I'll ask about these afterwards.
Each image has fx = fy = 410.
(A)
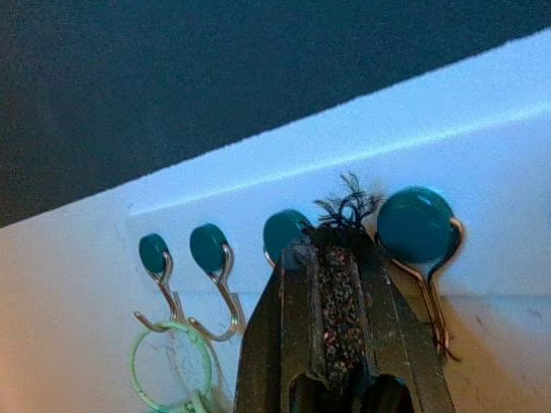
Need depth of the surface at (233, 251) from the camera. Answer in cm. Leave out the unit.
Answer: 15.1
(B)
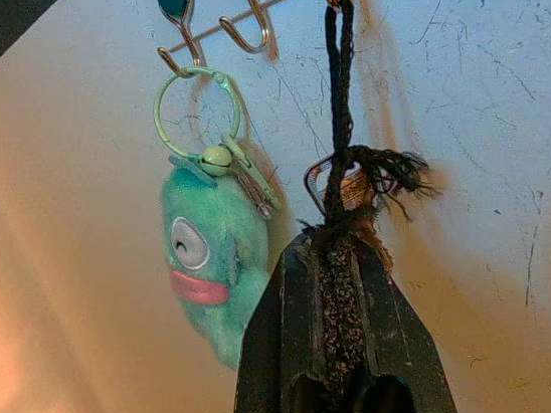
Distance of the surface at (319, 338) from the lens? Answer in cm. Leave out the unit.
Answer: 7.1
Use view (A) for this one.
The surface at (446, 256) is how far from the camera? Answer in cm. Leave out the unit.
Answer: 10.0
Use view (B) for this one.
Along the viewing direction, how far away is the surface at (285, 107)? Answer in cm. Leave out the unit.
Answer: 16.1
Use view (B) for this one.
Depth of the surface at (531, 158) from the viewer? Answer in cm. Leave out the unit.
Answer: 11.4
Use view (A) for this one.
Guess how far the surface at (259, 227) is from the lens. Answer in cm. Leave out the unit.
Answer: 14.1
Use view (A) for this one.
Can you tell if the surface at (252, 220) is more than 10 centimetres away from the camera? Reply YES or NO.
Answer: YES
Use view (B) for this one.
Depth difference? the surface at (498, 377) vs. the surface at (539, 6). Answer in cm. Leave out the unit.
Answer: 5.1
